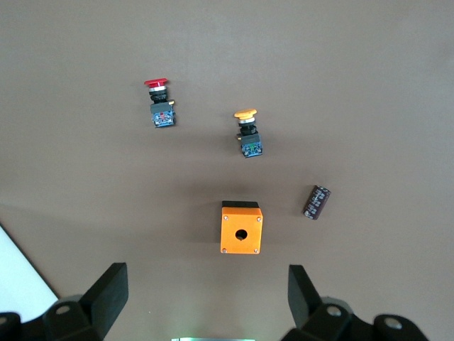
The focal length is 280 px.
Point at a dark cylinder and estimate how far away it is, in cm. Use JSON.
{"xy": [317, 202], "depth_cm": 52.1}
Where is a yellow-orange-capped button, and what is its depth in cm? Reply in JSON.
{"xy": [248, 131], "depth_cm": 47.5}
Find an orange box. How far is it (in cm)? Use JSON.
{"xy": [241, 229], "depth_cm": 48.9}
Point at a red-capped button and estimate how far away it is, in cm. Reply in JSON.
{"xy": [161, 103], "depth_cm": 45.6}
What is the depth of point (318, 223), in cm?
56.1
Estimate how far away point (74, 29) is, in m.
0.44
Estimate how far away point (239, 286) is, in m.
0.60
